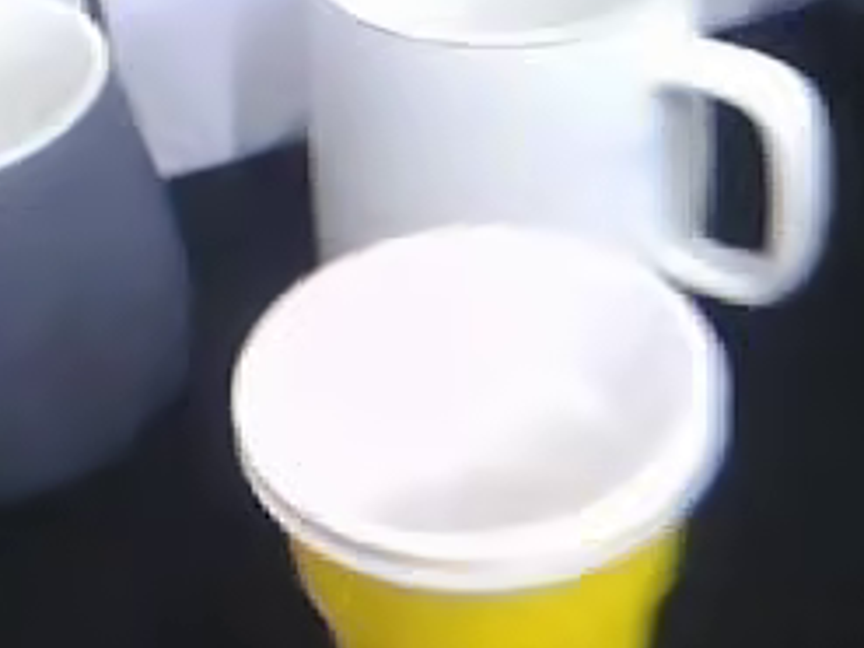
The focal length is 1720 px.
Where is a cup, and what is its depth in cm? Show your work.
Position in the image: (515, 64)
Edge pixels: (313, 46), (821, 101)
Apparent size = √((821 - 313)² + (101 - 46)²) = 511 px
True size ≈ 10.3 cm
Distance = focal length × true size / apparent size = 1720 × 10.3 / 511 = 34.7 cm
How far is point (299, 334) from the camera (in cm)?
26.4
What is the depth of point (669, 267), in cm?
35.8
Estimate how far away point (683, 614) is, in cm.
30.7
